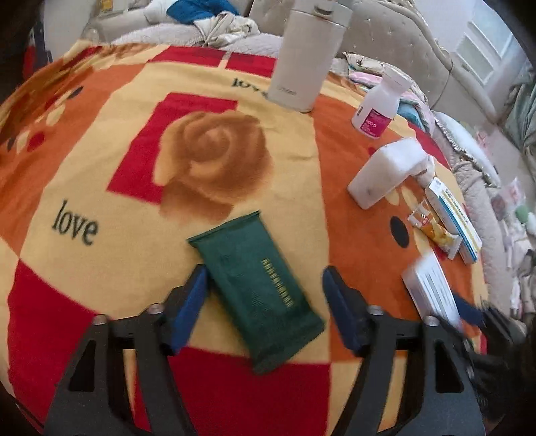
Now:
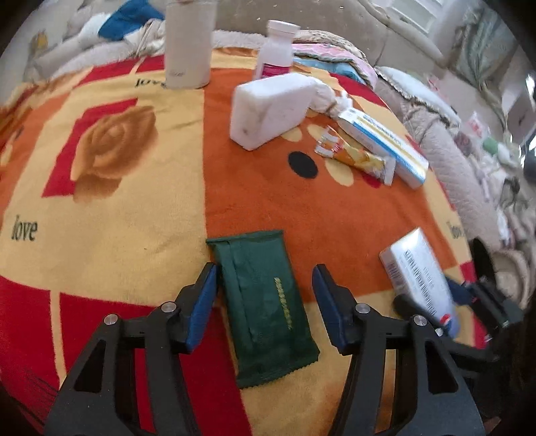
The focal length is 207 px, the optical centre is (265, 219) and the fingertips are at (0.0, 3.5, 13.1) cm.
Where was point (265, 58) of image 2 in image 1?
[374, 103]
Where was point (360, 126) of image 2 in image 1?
[443, 201]
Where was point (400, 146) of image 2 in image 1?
[466, 224]
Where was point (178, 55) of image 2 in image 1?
[294, 72]
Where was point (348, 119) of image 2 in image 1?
[435, 191]
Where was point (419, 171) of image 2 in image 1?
[474, 251]
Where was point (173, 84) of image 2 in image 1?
[278, 99]
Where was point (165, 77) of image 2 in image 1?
[269, 87]
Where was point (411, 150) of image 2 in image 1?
[471, 228]
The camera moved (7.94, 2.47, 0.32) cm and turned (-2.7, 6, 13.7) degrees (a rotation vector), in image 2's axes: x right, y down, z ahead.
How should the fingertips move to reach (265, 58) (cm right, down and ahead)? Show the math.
Match in image 1: (374, 103)
Lens distortion: too large to triangulate
Depth by eye ≈ 21.1 cm
Right of the camera ≈ 0.0 cm
Down from the camera ≈ -21.1 cm
From the fingertips = (right, down, depth) − fingertips = (0.0, -21.1, 21.1) − (0.0, 3.5, 13.1) = (0.0, -24.6, 8.0) cm
Between the fingers? no
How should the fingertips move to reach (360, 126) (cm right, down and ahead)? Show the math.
Match in image 1: (443, 201)
Lens distortion: too large to triangulate
Depth by eye ≈ 19.9 cm
Right of the camera ≈ 10.7 cm
Down from the camera ≈ -10.5 cm
From the fingertips = (right, down, depth) − fingertips = (10.7, -10.5, 19.9) − (0.0, 3.5, 13.1) = (10.7, -14.0, 6.8) cm
Between the fingers? no
